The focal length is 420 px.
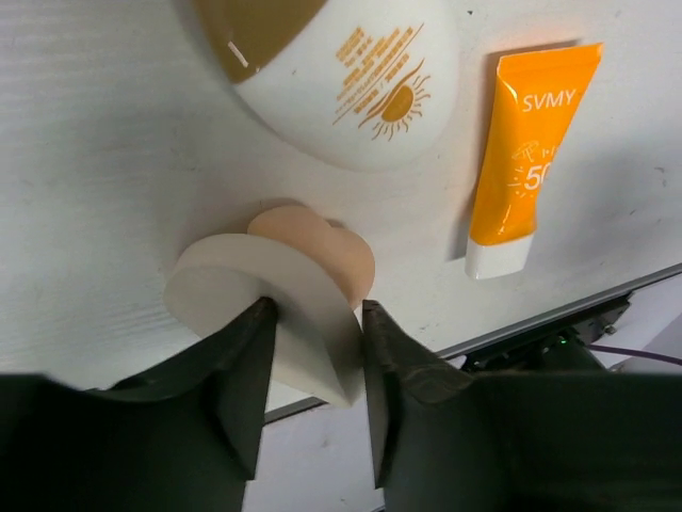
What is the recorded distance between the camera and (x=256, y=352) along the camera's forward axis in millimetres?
113

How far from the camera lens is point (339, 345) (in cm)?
13.5

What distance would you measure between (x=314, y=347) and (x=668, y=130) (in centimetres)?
24.9

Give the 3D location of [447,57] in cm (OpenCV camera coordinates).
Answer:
(3.4, -6.1, 12.5)

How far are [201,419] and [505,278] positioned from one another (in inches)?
10.31

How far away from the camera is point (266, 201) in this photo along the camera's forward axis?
16.1cm

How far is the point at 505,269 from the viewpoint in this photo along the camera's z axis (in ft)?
0.735

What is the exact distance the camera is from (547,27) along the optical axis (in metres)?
0.157

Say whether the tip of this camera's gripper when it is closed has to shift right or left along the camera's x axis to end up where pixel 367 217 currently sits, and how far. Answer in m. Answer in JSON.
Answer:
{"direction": "right", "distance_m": 0.021}

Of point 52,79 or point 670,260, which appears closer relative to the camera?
point 52,79

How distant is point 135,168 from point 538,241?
242 mm

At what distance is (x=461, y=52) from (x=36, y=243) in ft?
0.524

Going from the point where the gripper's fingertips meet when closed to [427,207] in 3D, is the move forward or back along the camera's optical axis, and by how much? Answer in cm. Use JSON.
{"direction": "forward", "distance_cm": 5.3}

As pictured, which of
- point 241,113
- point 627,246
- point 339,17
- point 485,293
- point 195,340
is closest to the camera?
point 339,17

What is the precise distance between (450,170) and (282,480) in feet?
1.093

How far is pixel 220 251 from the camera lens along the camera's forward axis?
0.455ft

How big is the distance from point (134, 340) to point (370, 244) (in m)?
0.116

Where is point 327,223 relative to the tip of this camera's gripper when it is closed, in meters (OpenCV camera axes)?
(0.003, -0.031, 0.019)

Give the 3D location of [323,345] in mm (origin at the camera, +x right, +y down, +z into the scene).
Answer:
(-3, 27, 133)

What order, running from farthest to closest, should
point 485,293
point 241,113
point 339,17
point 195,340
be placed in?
point 485,293
point 195,340
point 241,113
point 339,17

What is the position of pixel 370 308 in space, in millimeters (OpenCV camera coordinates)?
(12, 15, 130)

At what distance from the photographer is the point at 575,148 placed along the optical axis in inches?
8.53

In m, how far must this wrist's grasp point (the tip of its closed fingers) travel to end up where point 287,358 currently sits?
0.023

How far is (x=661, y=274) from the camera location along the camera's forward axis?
0.423m

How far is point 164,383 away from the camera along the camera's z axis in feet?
0.241

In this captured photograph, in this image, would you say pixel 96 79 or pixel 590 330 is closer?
pixel 96 79

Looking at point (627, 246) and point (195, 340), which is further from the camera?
point (627, 246)
